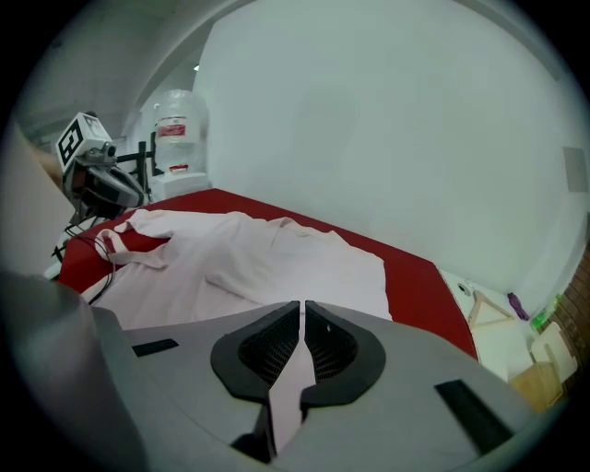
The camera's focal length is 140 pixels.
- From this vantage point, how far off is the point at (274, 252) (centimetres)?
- I'd say 32.8cm.
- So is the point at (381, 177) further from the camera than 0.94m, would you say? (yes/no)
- No
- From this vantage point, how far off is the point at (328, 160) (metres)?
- 0.473m, roughly.
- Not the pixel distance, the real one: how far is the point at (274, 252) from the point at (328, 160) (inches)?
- About 15.0in.
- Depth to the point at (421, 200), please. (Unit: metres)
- It's about 0.386m away.
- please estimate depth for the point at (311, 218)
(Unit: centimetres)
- 56.8cm or so.
